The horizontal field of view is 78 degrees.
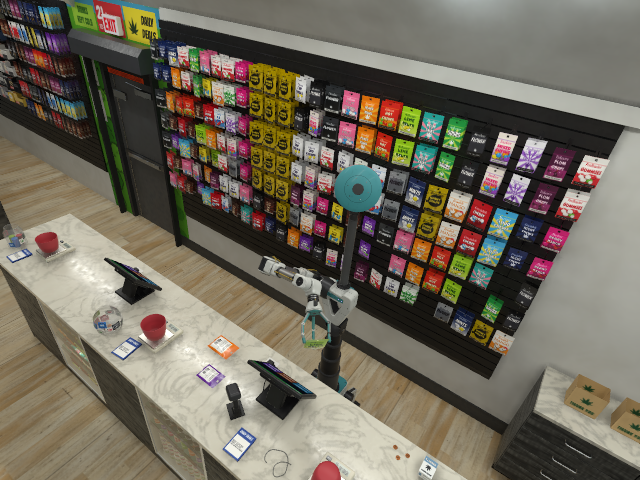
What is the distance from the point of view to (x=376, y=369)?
368.5 centimetres

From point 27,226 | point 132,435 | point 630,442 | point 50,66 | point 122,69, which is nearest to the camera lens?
point 630,442

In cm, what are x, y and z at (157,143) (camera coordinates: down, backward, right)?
(-107.6, -441.7, -181.2)

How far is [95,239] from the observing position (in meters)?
3.269

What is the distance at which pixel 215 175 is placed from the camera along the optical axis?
373.2 centimetres

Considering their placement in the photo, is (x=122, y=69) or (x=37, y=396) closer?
(x=37, y=396)

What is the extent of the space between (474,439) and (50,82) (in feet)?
19.326

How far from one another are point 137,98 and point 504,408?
460.0 centimetres

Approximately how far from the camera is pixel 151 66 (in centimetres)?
373.2

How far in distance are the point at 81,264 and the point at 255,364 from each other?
1789 millimetres

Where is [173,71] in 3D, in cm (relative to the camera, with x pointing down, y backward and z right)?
(-146.0, -343.2, -126.9)

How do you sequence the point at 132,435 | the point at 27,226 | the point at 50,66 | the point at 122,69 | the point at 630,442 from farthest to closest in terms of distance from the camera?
the point at 27,226 > the point at 50,66 > the point at 122,69 > the point at 132,435 > the point at 630,442

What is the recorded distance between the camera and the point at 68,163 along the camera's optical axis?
5.959 meters

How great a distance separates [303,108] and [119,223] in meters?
3.569

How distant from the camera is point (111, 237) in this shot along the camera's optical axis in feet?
16.362

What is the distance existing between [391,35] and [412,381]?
111.41 inches

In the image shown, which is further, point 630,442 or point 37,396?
point 37,396

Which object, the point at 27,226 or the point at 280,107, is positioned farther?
the point at 27,226

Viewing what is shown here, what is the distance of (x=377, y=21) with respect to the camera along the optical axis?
2.217 metres

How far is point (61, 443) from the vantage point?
2.923 metres

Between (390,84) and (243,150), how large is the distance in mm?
1387

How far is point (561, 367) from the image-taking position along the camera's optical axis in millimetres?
2689

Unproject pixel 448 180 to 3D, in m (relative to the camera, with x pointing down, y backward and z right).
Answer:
(-0.384, -2.553, 0.828)
